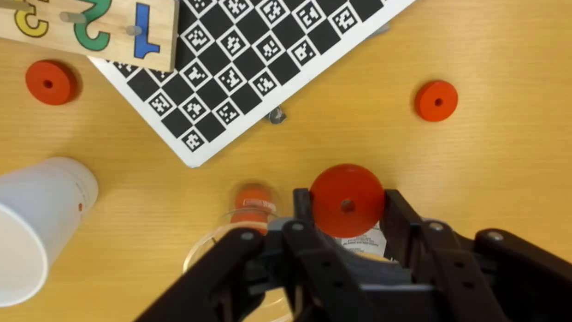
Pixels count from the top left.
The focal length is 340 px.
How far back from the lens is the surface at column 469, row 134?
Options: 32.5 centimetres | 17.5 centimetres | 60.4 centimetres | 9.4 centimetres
32.5 centimetres
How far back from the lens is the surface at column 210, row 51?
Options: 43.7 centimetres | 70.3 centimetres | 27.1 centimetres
27.1 centimetres
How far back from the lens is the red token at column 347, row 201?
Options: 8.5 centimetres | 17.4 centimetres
17.4 centimetres
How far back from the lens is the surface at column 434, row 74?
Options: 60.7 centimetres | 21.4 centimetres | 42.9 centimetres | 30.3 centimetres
30.3 centimetres
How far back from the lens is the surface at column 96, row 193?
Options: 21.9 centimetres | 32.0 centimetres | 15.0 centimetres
32.0 centimetres
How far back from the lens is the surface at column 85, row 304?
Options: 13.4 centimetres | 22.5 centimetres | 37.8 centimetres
37.8 centimetres
